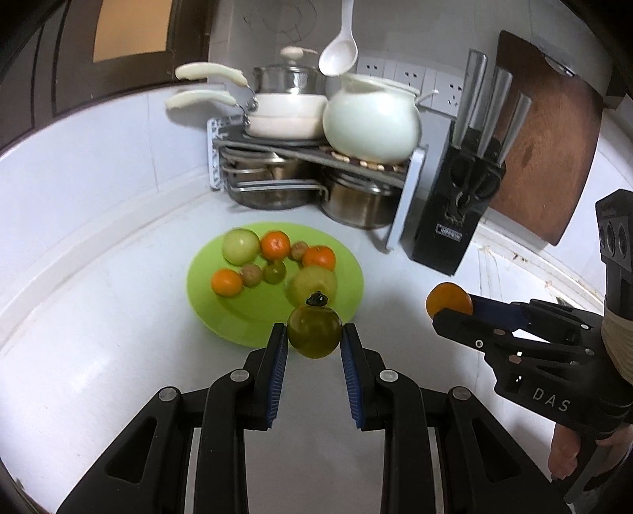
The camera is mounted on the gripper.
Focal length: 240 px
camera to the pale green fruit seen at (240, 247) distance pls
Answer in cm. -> From where the picture was taken, the pale green fruit seen at (240, 247) is about 29.6 cm away.
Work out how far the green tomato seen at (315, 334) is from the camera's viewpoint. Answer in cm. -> From where the picture was taken, the green tomato seen at (315, 334) is about 11.1 cm away.
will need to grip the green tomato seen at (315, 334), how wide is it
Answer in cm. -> The green tomato seen at (315, 334) is approximately 2.7 cm in width.
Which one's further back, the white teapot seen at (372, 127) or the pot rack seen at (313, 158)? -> Between the pot rack seen at (313, 158) and the white teapot seen at (372, 127), the one that lies farther from the camera is the pot rack.
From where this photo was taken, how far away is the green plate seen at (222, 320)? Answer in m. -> Relative to the camera, the green plate seen at (222, 320) sits at a depth of 0.239 m.
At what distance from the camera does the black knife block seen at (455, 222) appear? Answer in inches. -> The black knife block seen at (455, 222) is at a depth of 12.5 in.
